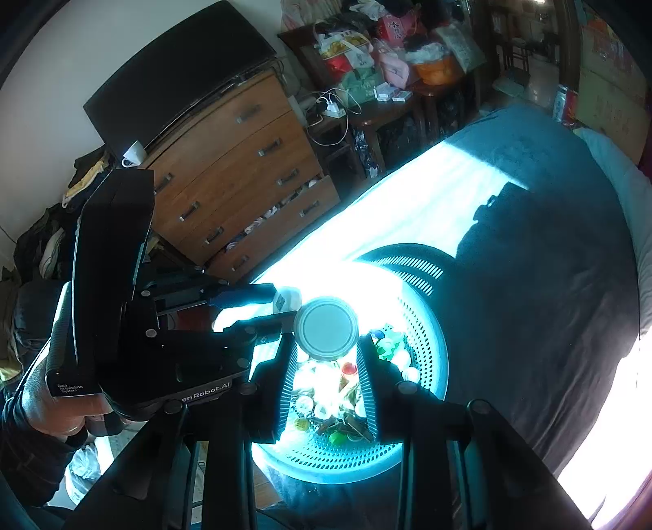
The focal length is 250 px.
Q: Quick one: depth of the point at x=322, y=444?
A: 35.9 cm
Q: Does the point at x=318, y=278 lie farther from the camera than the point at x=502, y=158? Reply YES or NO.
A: NO
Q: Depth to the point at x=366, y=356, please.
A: 10.4 cm
